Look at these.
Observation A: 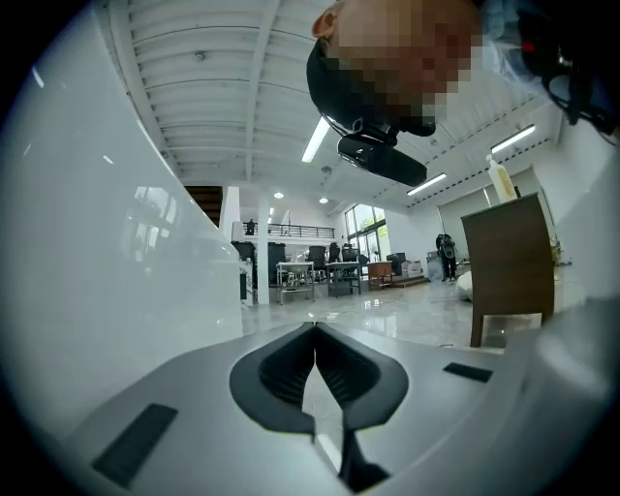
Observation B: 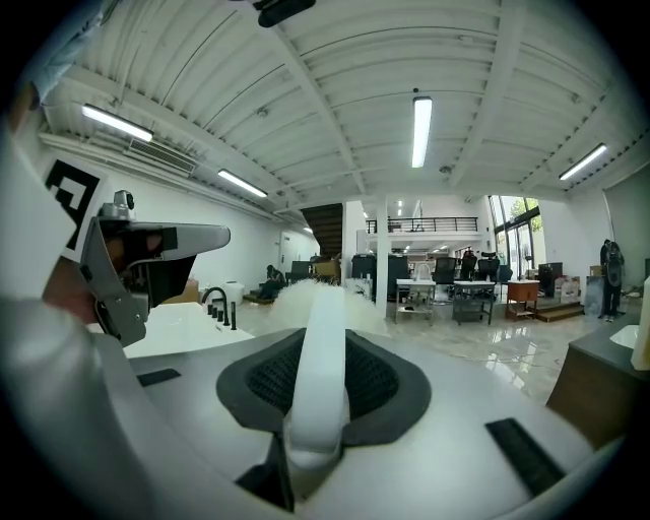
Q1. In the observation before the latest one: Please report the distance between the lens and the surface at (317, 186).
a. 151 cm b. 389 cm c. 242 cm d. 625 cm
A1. b. 389 cm

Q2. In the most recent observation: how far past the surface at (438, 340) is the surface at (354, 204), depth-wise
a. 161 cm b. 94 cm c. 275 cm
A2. c. 275 cm

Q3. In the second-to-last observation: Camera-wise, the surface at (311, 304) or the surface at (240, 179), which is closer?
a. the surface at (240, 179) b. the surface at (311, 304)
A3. b. the surface at (311, 304)

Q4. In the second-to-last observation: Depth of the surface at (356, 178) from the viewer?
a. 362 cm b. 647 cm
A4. a. 362 cm

